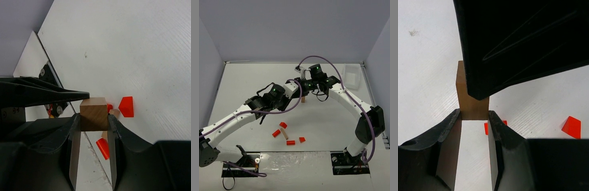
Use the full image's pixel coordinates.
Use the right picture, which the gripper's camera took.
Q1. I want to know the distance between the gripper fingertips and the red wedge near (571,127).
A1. Roughly 242 mm

